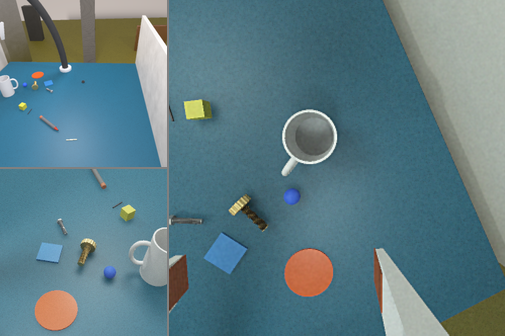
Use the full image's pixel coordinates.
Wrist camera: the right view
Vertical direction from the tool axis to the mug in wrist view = up
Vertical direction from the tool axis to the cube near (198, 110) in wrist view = up
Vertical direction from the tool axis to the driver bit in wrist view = up
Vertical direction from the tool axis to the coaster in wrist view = down
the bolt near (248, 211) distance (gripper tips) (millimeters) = 343
